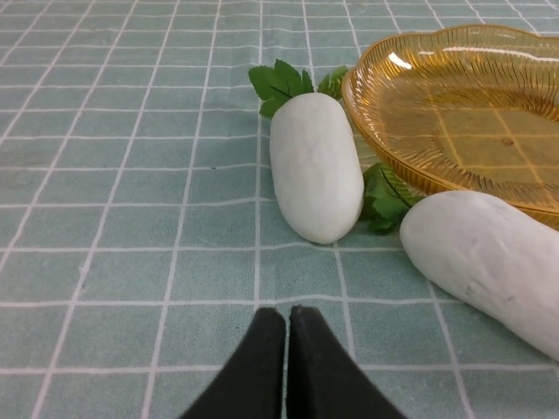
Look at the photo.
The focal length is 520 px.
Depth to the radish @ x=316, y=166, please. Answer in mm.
Roughly 287 mm
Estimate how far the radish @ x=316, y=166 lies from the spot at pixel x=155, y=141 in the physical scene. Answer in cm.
Roughly 14.5 cm
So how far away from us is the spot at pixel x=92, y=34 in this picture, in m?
Roughly 0.516 m
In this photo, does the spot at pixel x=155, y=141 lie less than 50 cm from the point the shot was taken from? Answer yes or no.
Yes
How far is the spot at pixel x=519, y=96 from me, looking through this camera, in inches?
Roughly 16.6 in
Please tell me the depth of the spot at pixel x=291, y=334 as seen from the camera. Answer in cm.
Roughly 10.1 cm
